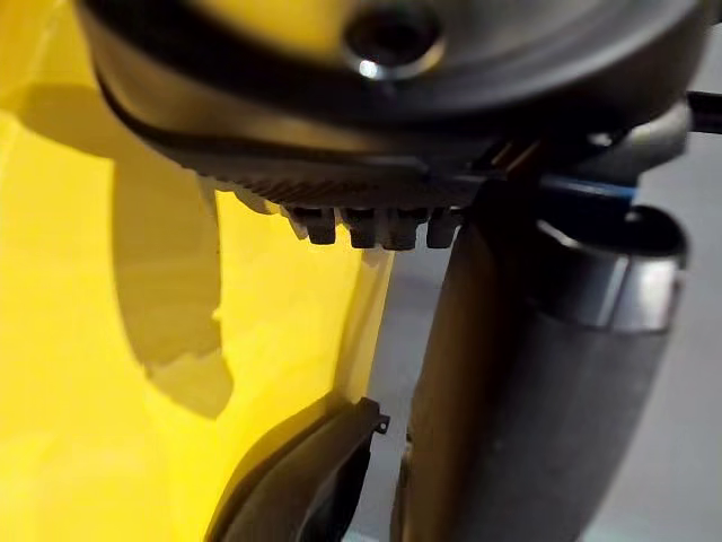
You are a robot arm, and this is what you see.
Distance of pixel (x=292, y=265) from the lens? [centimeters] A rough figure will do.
21 cm.
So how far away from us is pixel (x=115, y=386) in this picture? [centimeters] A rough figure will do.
11 cm.
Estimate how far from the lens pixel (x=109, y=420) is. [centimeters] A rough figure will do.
11 cm.
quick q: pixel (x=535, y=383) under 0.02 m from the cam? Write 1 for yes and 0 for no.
0
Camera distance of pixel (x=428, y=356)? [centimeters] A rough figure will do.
8 cm.
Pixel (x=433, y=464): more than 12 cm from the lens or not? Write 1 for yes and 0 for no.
0
